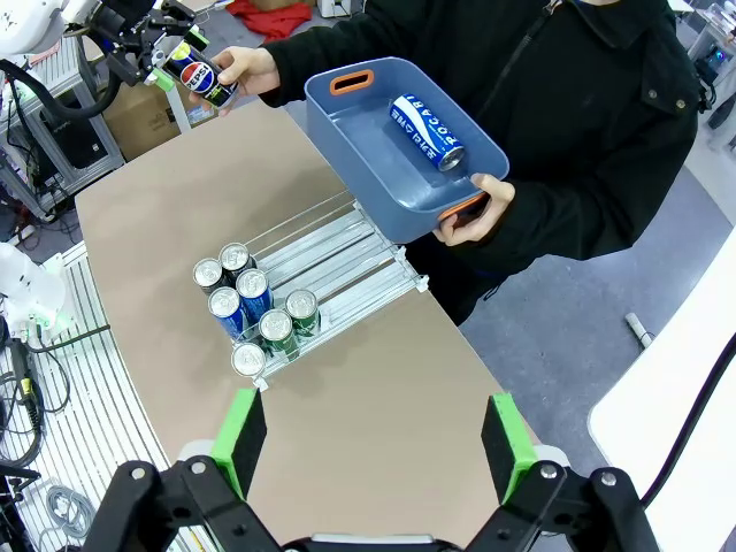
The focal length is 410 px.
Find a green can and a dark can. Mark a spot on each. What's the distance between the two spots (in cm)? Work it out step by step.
Green can: at (303, 307), depth ≈ 63.8 cm
Dark can: at (188, 66), depth ≈ 46.7 cm
Difference across the image ≈ 36.1 cm
Depth difference = 63.8 − 46.7 = 17.1 cm
Distance = √(difference across the image² + depth difference²) = √(36.1² + 17.1²) = 39.9 cm
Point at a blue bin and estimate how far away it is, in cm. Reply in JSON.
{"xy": [353, 112], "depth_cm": 63.8}
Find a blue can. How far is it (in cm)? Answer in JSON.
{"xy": [412, 115], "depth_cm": 59.6}
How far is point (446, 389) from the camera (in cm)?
73.7
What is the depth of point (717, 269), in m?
0.896
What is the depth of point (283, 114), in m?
0.986
